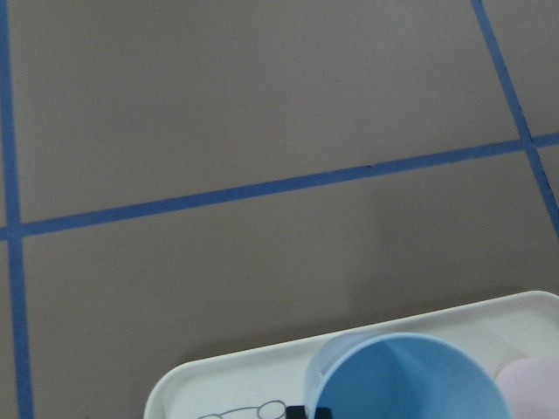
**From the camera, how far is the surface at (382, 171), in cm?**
Close to 32 cm.

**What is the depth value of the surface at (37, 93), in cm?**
Close to 32 cm.

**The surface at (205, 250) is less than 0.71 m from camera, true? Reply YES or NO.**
YES.

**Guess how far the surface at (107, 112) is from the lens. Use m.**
Estimated at 0.32 m.

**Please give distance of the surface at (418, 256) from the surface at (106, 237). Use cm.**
My estimate is 23 cm.

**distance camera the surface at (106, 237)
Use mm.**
Somewhere near 292 mm.

